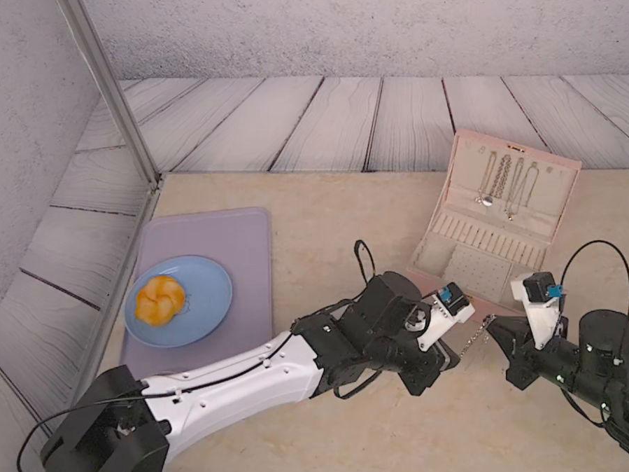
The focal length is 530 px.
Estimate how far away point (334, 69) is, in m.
1.067
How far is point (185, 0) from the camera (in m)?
0.958
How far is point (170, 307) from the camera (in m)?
0.972
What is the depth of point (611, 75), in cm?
107.9
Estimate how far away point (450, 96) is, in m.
1.113
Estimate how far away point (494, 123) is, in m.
1.161
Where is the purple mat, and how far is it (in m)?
(246, 254), 1.077 m
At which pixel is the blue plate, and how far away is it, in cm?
(208, 285), 102.6 cm
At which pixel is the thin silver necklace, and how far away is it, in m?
(534, 171), 0.961 m
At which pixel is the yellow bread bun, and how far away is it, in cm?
(159, 302), 97.8 cm
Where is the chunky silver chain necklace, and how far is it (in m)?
(499, 185), 1.009 m
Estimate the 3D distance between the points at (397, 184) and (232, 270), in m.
0.420
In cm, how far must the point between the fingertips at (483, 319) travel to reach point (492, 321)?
2.0
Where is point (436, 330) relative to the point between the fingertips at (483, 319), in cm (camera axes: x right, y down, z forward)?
-7.4, 0.2, -5.7
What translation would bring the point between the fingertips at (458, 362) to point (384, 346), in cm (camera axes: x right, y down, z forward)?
-11.1, -5.1, -11.1
